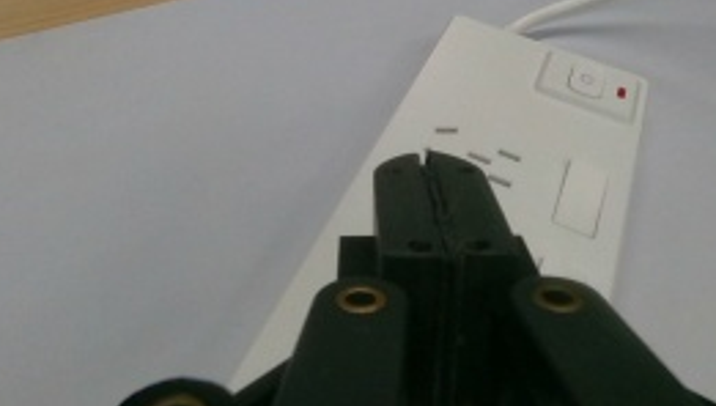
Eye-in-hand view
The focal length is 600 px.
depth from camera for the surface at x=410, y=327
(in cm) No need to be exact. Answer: approx. 7 centimeters
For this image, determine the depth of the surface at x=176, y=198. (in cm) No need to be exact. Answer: approx. 21 centimeters
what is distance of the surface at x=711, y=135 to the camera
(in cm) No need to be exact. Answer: approx. 26 centimeters
